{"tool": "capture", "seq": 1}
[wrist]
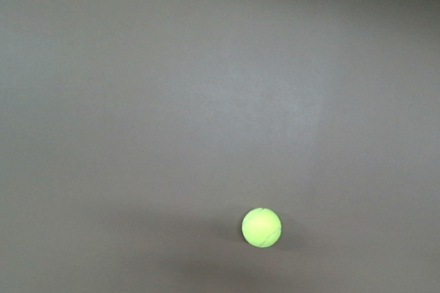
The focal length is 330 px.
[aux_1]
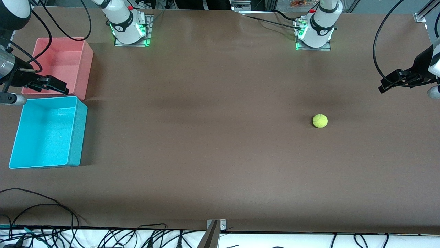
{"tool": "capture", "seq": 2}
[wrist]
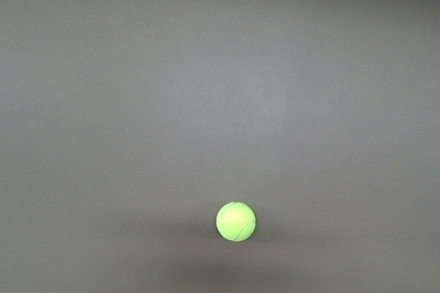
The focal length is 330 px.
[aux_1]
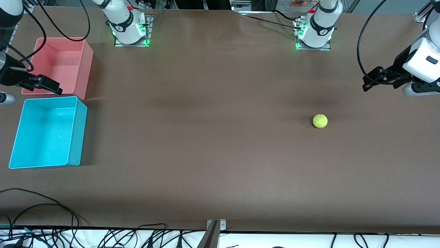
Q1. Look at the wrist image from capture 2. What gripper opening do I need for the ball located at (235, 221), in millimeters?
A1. Roughly 66 mm.

